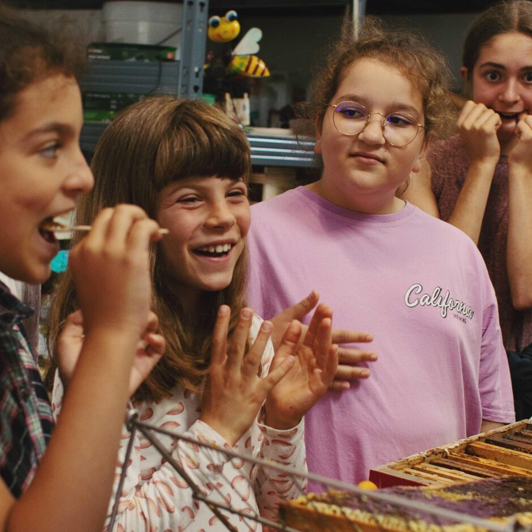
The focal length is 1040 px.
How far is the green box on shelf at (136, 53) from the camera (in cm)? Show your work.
Opposite edges: (86, 51), (175, 52)
Physical size ≈ 24.4 cm
Size in pixels = √((175 - 86)² + (52 - 51)²) = 89 px
Depth = focal length · physical size / size in pixels = 1040 · 24.4 / 89 = 285.1 cm
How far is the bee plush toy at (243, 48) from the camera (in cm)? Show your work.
Opposite edges: (234, 11), (234, 74)
Physical size ≈ 17.6 cm
Size in pixels = 74 - 11 = 63 px
Depth = focal length · physical size / size in pixels = 1040 · 17.6 / 63 = 290.5 cm
